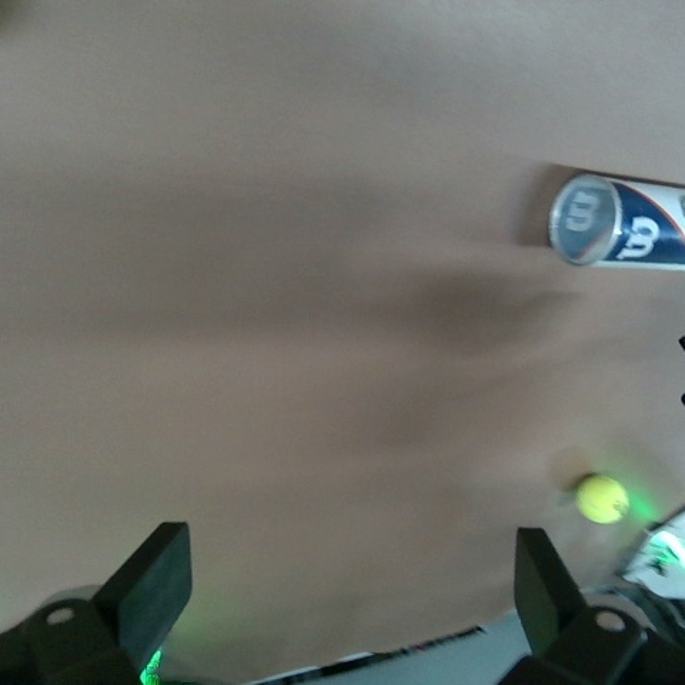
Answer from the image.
Is the can at <655, 230> at a distance of less than 0.2 meters from the tips of the gripper fingers?
1: No 2: Yes
1: No
